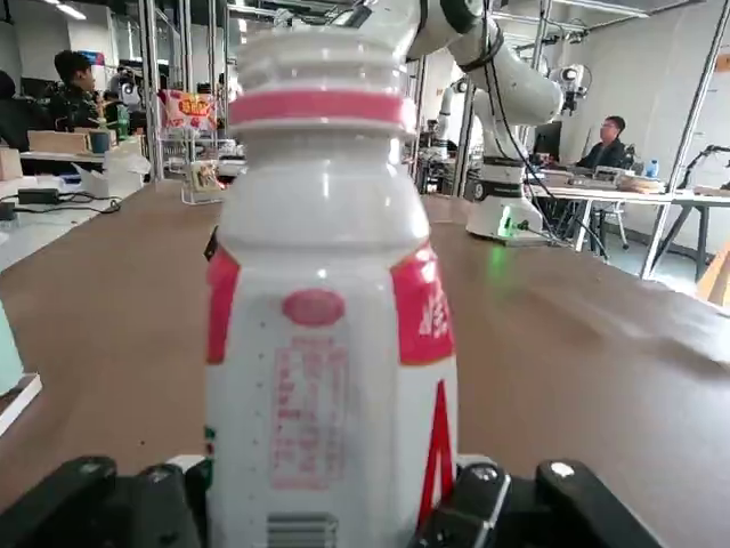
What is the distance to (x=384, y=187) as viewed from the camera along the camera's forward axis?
0.090m

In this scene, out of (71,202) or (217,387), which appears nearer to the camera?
(217,387)

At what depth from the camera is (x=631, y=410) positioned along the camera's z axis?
1.504 feet

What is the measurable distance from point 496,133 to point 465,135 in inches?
26.62

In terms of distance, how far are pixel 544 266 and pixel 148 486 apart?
964mm

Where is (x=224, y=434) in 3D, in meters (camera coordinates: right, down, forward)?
(-0.029, 0.031, 0.088)

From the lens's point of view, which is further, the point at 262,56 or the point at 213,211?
the point at 213,211

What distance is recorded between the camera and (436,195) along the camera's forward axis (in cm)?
179.2

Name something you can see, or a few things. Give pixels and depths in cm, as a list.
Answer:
- white bottle (324, 320): 8.3 cm

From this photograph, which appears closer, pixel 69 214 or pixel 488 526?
pixel 488 526

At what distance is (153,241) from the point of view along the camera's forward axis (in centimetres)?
88.4

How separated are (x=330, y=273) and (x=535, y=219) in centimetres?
118.1

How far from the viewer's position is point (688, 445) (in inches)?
16.18

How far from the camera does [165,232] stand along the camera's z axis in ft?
3.141

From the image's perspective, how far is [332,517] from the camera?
8.7 cm

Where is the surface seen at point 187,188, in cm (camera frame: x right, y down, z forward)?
(-52.6, -26.8, 129.4)

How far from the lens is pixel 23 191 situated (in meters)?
1.141

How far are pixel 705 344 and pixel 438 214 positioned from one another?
903mm
